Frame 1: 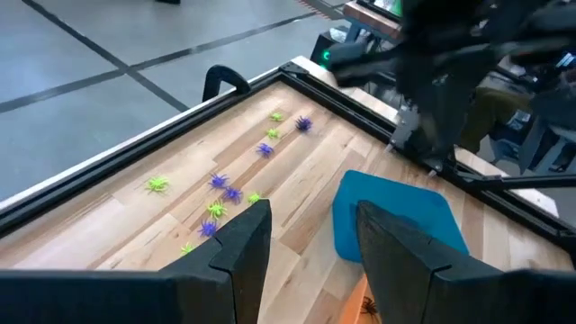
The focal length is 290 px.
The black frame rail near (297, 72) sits 0.74 metres from the camera.
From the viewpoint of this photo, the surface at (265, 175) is 0.49 metres away.
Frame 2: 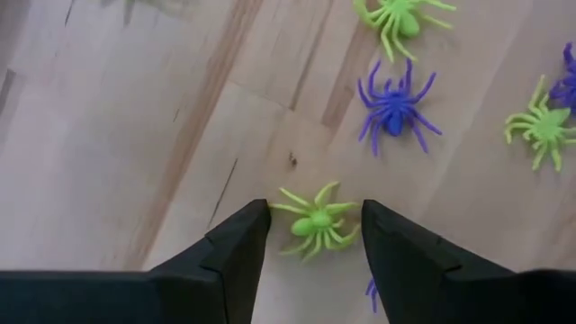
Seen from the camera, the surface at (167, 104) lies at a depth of 0.10 metres.
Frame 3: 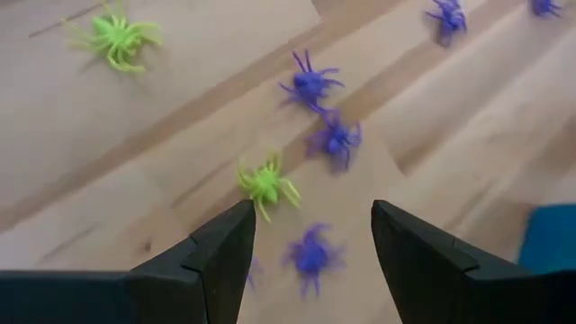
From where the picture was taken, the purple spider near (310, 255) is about 0.15 metres away.
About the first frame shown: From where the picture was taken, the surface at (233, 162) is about 0.49 metres away.
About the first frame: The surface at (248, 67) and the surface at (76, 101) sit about 1.36 metres from each other.
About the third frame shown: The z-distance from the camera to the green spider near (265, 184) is 0.14 metres.
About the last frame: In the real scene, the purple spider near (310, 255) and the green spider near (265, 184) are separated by 0.04 metres, point to point.
